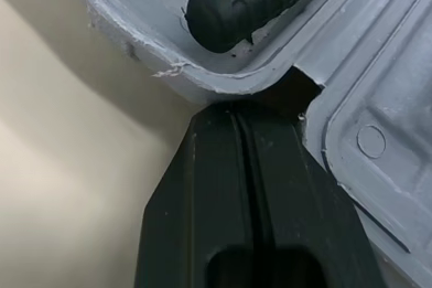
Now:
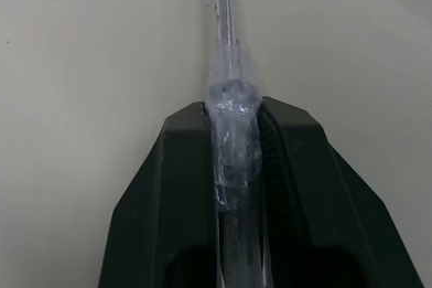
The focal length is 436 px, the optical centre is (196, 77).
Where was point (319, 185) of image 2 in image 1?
on the gripper
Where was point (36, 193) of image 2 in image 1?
out of view
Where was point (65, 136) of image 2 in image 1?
out of view
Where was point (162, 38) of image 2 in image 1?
out of view
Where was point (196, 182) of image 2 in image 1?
on the gripper
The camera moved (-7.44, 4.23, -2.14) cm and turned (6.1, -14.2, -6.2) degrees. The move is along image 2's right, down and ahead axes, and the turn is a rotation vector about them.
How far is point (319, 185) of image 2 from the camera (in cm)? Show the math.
Match in image 1: it moves with the camera, so can't triangulate
Depth by eye ≈ 6.4 cm
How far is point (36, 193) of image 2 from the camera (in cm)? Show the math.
Match in image 1: out of view, so can't triangulate
Depth by eye ≈ 10.3 cm
